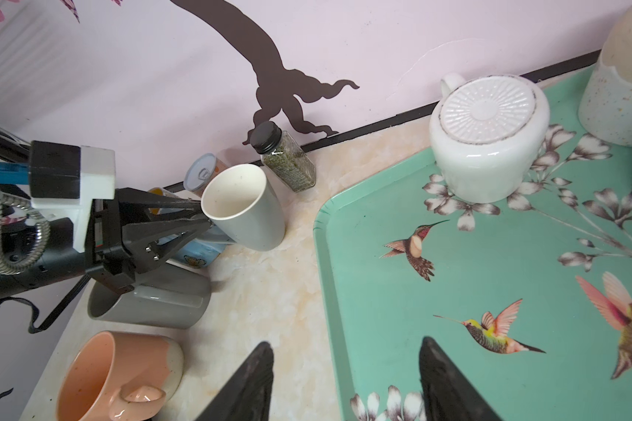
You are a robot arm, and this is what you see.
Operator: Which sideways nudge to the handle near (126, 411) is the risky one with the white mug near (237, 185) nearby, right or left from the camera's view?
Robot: right
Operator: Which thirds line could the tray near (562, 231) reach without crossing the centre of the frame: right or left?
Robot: right
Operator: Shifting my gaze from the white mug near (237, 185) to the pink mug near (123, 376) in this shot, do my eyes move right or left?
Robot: left
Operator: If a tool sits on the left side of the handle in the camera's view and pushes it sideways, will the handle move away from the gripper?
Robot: no
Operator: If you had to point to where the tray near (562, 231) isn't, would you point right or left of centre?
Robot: left
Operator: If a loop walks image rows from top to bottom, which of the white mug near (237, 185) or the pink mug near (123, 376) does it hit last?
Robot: the pink mug
